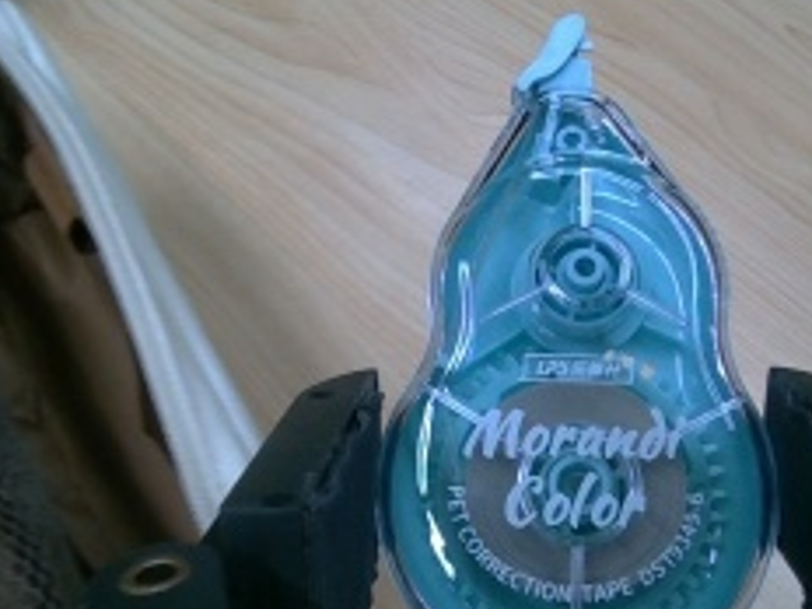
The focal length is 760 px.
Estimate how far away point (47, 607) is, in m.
0.18
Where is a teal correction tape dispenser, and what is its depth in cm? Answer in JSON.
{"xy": [575, 512], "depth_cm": 7.9}
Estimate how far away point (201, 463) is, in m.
0.14
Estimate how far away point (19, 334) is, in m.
0.25
